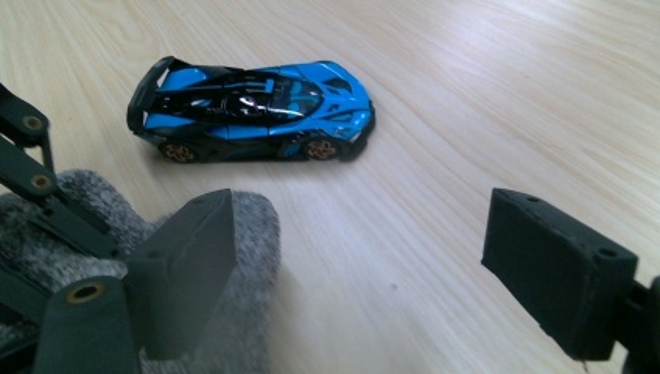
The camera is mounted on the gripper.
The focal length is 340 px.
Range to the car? The camera is 20.3 centimetres from the car.
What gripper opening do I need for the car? 5.5 centimetres
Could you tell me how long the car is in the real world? Best guess, 15.3 centimetres.
